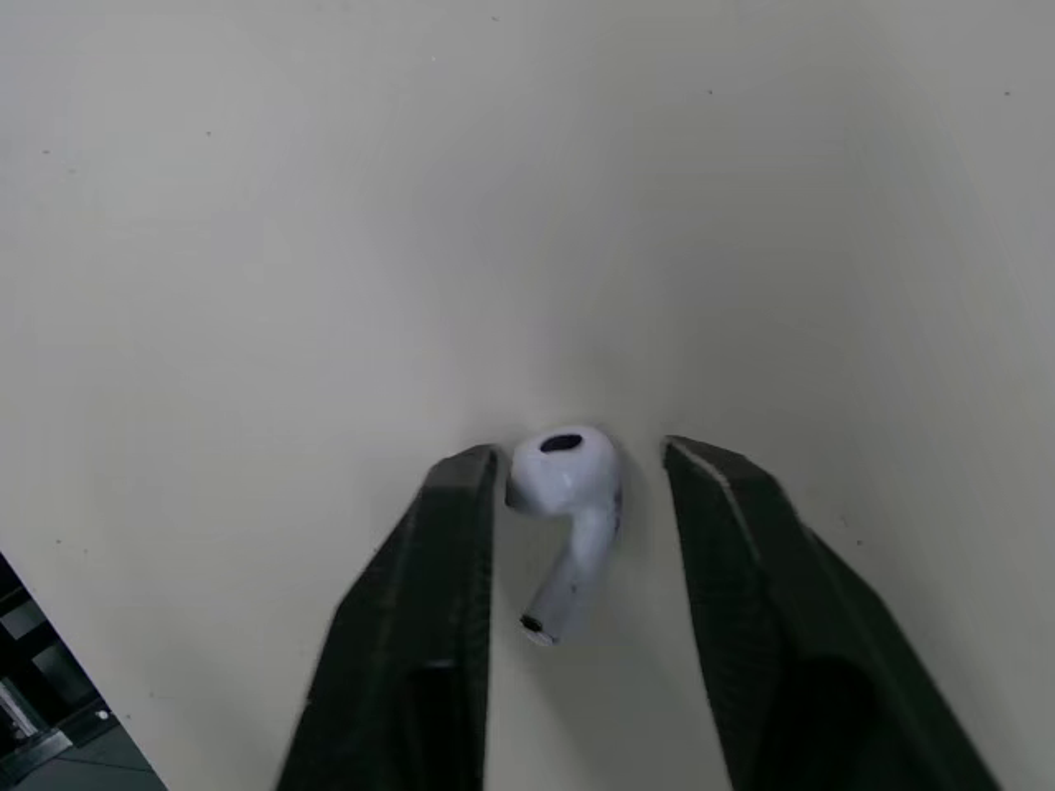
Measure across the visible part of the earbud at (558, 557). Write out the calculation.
True size ≈ 3.1 cm
Edges: (553, 644), (568, 427)
Size in the image = √((568 − 553)² + (644 − 427)²) = 218 px
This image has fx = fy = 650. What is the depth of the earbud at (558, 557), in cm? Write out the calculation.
Distance = focal length × true size ÷ size in the image = 650 × 3.1 ÷ 218 = 9.2 cm
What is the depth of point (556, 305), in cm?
9.8
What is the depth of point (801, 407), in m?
0.094
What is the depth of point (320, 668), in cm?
6.3
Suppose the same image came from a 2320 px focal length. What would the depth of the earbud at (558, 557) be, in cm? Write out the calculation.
Distance = focal length × true size ÷ size in the image = 2320 × 3.1 ÷ 218 = 33.0 cm
